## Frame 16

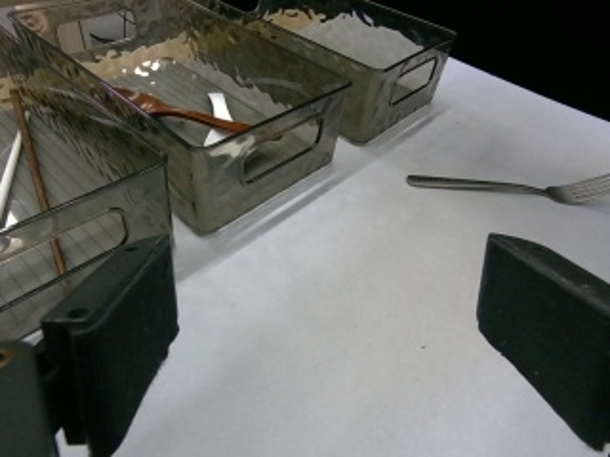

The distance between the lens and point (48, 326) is 63 mm.
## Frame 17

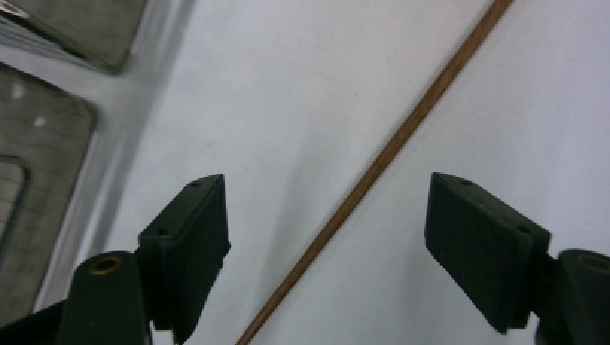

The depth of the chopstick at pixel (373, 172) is 161 mm.
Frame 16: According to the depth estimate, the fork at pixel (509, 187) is 381 mm from the camera.
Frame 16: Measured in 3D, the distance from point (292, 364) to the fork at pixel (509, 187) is 268 mm.
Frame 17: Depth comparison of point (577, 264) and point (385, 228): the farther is point (385, 228).
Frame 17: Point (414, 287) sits 157 mm from the camera.
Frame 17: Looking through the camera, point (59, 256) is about 160 mm away.
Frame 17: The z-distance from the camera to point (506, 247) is 69 mm.
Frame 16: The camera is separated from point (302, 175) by 345 mm.
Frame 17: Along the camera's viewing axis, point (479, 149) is 161 mm out.
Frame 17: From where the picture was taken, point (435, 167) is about 161 mm away.
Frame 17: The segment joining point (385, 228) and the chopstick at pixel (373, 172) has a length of 28 mm.
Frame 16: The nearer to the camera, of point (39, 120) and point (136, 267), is point (136, 267).
